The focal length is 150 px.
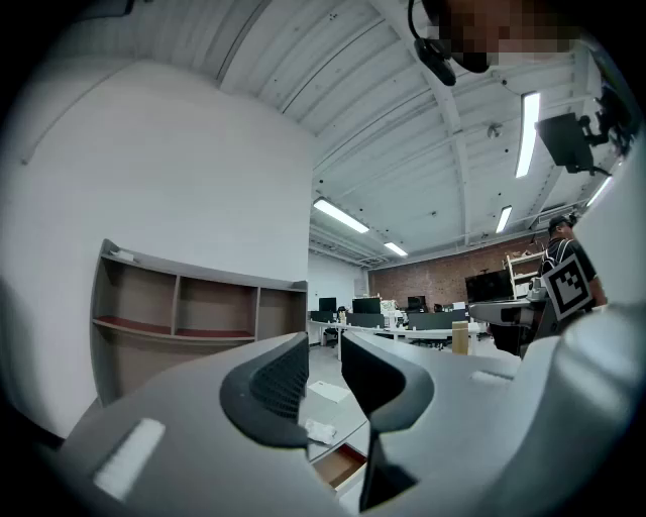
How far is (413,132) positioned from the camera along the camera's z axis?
127.9cm

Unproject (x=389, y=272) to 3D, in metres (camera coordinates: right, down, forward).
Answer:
(2.470, 0.617, 5.534)

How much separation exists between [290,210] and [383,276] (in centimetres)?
543.7

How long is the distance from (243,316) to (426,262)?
216.76 inches

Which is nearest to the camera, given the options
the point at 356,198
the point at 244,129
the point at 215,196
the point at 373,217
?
the point at 215,196

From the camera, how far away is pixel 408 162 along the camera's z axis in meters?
1.60

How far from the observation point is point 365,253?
189.67 inches

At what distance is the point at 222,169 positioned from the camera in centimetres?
68.6

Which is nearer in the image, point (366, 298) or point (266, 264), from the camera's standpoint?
point (266, 264)

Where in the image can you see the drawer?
(339, 463)

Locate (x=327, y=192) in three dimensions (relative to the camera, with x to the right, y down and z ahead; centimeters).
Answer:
(4.8, -104.3, 236.9)

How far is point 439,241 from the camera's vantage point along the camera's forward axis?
3.92 m

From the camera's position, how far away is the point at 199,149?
59.6 cm

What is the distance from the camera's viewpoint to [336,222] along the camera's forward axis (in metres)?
3.27

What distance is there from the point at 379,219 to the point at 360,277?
2.96 m

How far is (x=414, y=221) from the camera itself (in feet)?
10.19

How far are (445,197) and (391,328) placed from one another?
2.54 m

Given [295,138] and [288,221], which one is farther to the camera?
[295,138]
